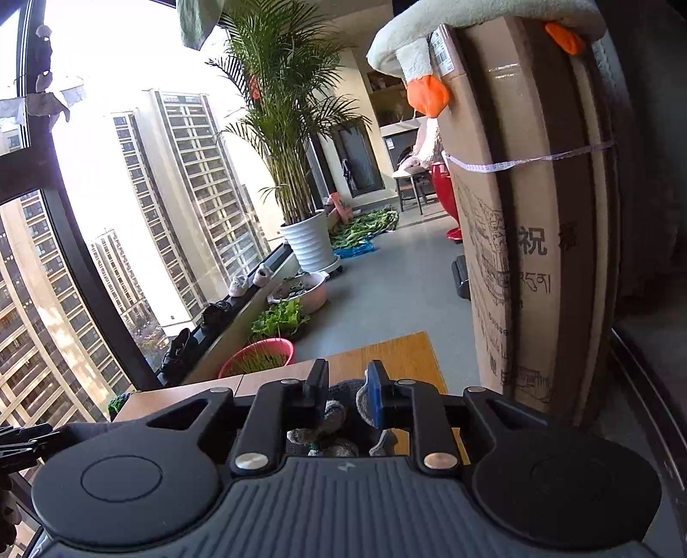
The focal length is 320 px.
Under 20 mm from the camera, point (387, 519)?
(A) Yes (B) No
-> (B) No
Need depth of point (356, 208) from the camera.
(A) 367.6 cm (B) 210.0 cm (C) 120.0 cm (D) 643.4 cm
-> (A) 367.6 cm
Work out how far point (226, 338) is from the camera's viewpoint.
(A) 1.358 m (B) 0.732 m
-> (A) 1.358 m
